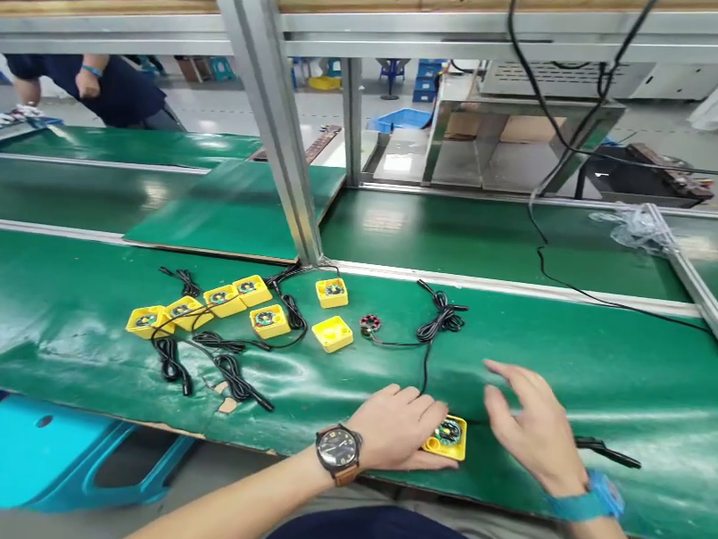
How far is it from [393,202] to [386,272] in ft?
1.218

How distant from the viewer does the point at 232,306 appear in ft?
1.722

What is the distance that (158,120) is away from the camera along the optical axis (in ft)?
4.963

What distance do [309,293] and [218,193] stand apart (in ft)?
1.780

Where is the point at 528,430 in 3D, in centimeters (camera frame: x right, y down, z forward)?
(17.6, 22.0, 30.9)

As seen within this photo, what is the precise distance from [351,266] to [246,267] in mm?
235

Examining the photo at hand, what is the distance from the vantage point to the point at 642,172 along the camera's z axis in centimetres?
114.6

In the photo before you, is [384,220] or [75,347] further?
[384,220]

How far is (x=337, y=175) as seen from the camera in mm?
870

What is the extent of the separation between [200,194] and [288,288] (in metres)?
0.532

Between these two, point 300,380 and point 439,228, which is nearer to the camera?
point 300,380

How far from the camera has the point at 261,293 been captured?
529 millimetres

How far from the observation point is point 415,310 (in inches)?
21.19

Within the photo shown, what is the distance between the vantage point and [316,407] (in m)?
0.419

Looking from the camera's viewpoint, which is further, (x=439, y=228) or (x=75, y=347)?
(x=439, y=228)

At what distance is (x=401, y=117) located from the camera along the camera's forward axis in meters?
1.637

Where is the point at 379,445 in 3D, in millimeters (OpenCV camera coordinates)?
(22, 251, 321)

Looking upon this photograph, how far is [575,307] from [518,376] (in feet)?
1.048

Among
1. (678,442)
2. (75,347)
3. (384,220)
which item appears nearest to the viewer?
(678,442)

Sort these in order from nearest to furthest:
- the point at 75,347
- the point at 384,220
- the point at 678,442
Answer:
the point at 678,442, the point at 75,347, the point at 384,220

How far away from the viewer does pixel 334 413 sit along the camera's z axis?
419 millimetres

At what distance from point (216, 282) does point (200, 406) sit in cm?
29.3

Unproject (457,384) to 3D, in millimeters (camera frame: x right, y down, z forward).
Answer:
(153, 235, 454)
